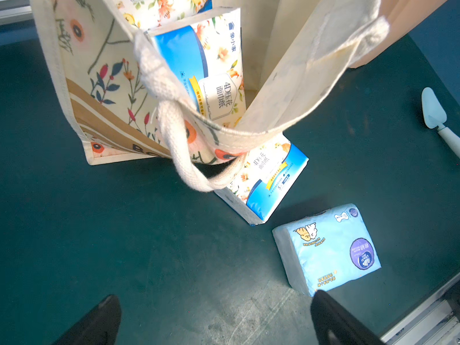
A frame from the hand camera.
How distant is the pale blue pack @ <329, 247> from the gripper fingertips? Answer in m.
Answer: 0.26
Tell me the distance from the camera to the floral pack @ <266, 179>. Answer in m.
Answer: 0.29
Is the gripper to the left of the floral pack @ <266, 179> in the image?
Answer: Yes.
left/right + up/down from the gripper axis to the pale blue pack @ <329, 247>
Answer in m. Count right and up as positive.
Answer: (0.17, -0.13)
